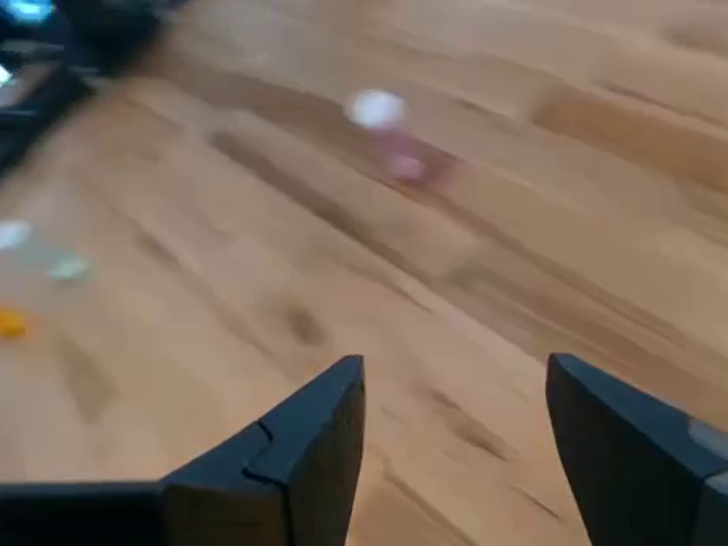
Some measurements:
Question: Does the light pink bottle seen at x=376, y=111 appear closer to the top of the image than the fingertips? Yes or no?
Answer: yes

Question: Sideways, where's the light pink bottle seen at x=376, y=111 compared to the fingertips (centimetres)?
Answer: 3.5 to the left

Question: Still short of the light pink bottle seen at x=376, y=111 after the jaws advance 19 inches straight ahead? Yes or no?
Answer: no

